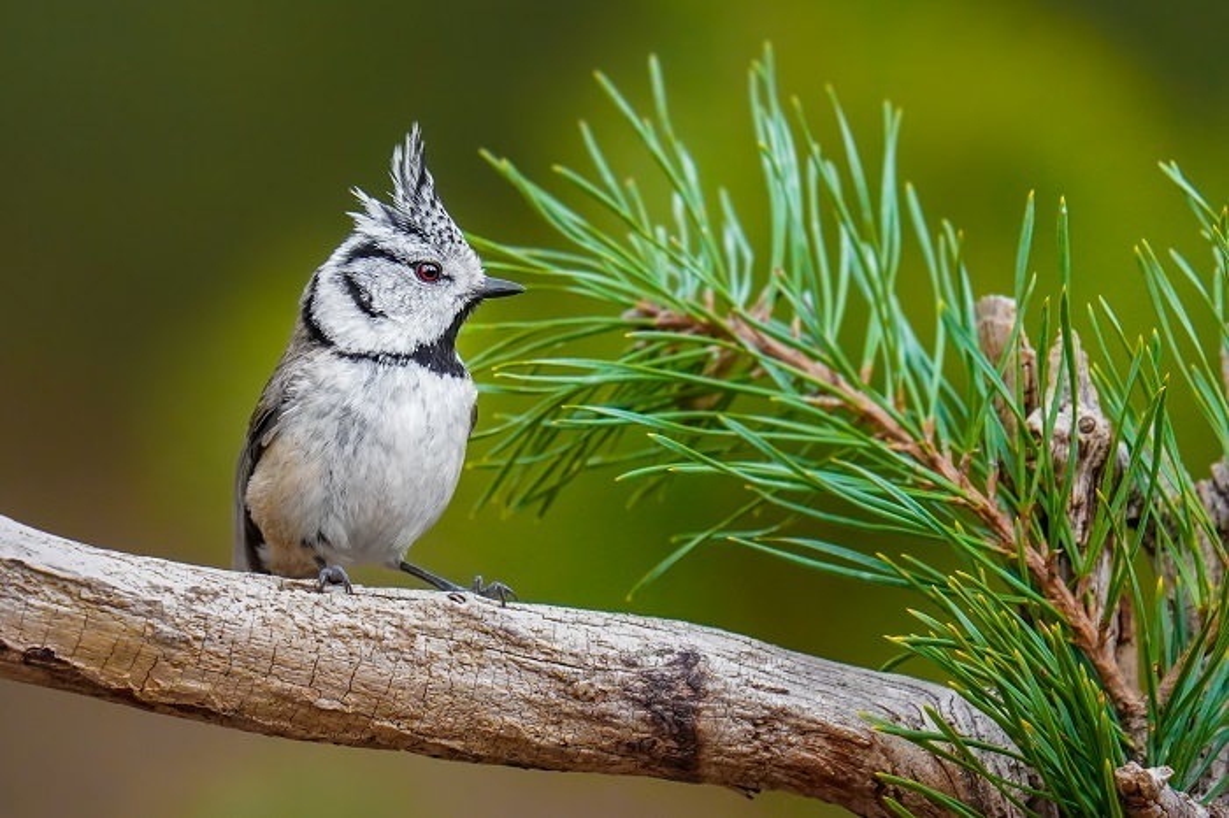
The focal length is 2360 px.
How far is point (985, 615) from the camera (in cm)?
35.8
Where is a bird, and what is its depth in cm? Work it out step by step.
Position in the image: (369, 397)
Endpoints: (316, 587), (415, 123)
Size in the image = √((415 − 316)² + (587 − 123)²) = 474 px
Physical size ≈ 10.2 cm
Depth = focal length × physical size / size in the image = 2360 × 10.2 / 474 = 50.8 cm
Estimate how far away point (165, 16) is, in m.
0.646
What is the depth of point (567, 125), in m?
0.592
